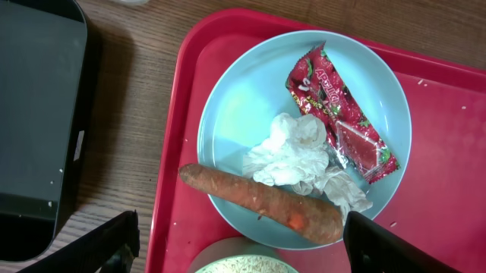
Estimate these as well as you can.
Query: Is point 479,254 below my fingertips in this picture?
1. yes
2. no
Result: 1
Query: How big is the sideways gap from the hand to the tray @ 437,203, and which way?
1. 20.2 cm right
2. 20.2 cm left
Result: 1
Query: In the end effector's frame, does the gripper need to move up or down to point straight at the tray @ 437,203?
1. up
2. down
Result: 2
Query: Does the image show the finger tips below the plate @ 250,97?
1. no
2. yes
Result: 2
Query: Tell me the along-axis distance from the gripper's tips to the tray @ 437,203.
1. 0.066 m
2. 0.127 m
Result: 2
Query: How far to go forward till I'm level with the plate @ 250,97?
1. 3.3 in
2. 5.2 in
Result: 2
